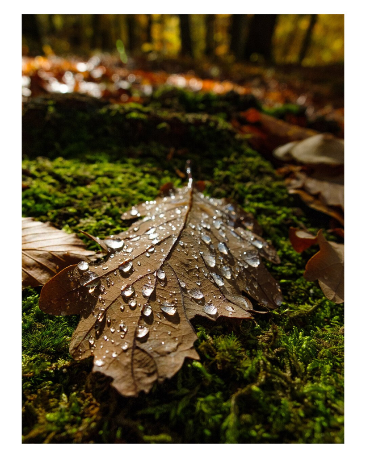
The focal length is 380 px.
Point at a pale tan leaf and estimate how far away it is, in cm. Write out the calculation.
Location: (47, 251)
Opposite edges: (21, 257), (83, 245)
Apparent span = √((83 − 21)² + (257 − 245)²) = 63 px
Actual span ≈ 2.8 cm
Depth = focal length × actual span / apparent span = 380 × 2.8 / 63 = 16.9 cm
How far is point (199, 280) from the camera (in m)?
0.151
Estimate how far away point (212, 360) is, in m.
0.136
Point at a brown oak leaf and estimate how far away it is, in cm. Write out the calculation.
Location: (161, 286)
Opposite edges: (70, 350), (251, 226)
Apparent span = √((251 − 70)² + (350 − 226)²) = 219 px
Actual span ≈ 8.5 cm
Depth = focal length × actual span / apparent span = 380 × 8.5 / 219 = 14.7 cm
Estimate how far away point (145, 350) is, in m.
0.126
